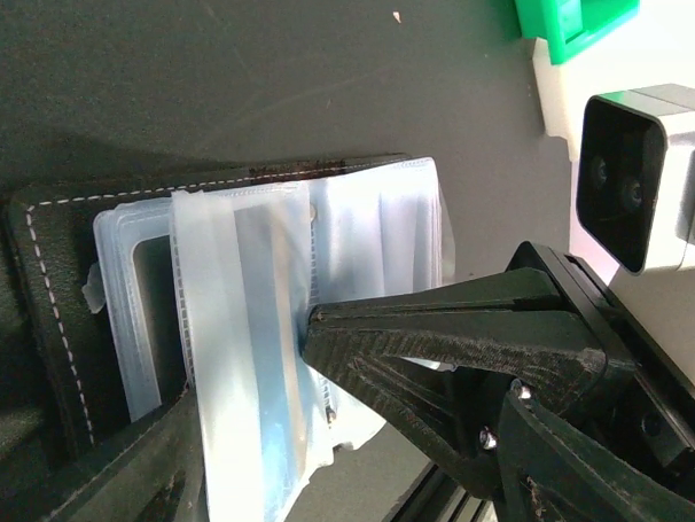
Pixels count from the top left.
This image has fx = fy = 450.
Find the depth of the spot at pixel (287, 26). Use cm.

13.6 cm, roughly.

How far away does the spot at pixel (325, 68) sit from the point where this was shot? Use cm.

15.3 cm or so.

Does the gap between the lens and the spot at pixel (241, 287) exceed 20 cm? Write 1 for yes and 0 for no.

0

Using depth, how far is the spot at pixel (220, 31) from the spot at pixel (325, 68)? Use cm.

It's about 4.5 cm.

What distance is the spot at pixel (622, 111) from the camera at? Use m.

The camera is 0.110 m from the spot at pixel (622, 111).

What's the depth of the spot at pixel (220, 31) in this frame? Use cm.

11.6 cm.

